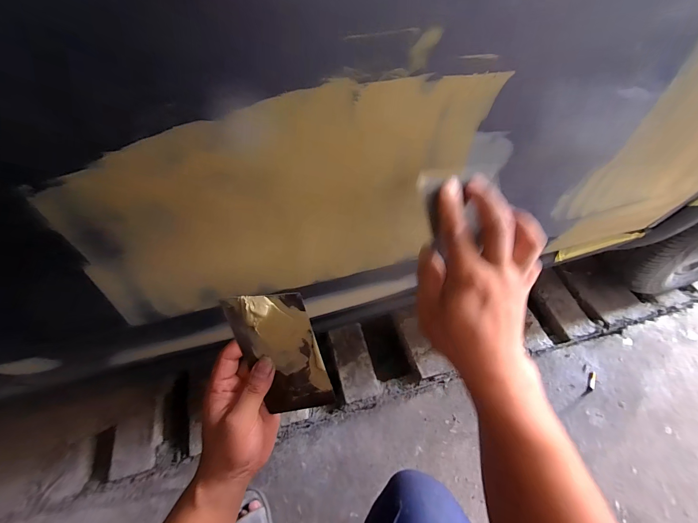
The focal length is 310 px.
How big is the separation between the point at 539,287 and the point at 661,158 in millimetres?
694

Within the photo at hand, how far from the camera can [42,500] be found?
28.37 inches

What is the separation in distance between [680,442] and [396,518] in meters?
0.791

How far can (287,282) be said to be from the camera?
1.120 feet

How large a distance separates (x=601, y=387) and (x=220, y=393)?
99.8cm

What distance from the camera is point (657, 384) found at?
827 mm

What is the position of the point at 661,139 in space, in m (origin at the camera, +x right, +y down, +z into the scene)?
(0.377, -0.147, 0.368)

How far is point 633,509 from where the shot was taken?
0.667 m

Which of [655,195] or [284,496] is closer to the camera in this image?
[655,195]

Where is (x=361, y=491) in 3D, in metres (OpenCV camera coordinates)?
(0.028, 0.534, 0.708)

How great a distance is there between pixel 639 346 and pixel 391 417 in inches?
29.90

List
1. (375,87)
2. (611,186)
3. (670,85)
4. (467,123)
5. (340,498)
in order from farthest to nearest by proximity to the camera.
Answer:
(340,498)
(611,186)
(670,85)
(467,123)
(375,87)

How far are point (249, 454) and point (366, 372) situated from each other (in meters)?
0.661

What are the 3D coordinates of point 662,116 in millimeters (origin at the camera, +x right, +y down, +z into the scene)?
(340, -157, 332)

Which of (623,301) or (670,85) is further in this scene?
(623,301)

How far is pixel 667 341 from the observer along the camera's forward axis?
2.950 feet

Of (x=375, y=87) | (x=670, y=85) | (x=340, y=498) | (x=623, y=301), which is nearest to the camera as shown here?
(x=375, y=87)

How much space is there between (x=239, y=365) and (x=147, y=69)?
34.0 centimetres

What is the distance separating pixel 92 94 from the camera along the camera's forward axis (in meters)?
0.290

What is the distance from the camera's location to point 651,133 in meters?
0.348

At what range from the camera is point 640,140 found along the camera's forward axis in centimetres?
35.2

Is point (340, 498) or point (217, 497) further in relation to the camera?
point (340, 498)

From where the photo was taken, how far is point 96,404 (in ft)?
2.609
